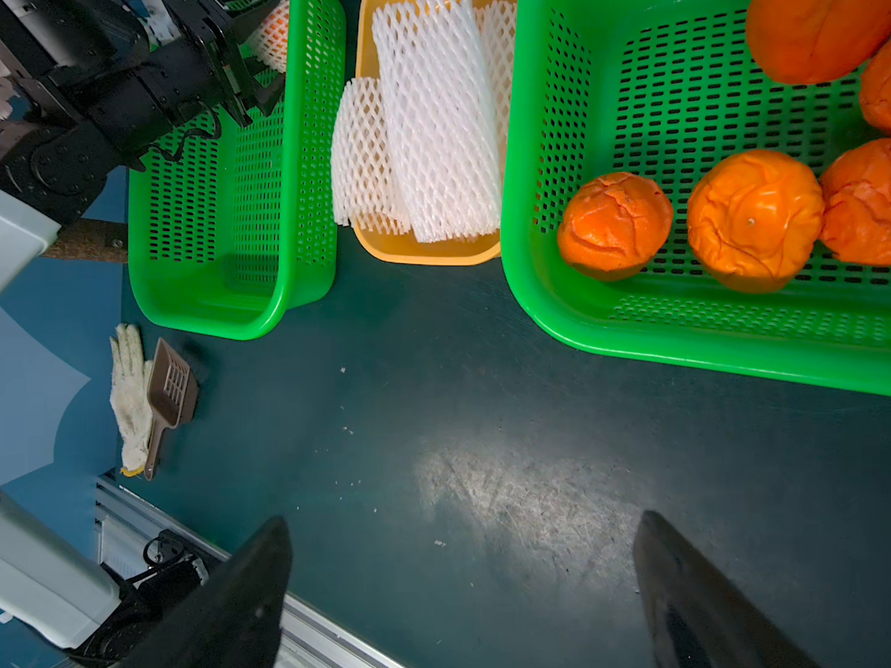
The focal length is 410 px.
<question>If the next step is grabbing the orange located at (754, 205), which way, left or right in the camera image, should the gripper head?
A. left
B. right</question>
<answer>B</answer>
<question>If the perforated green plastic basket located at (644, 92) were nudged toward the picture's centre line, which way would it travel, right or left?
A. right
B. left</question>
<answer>B</answer>
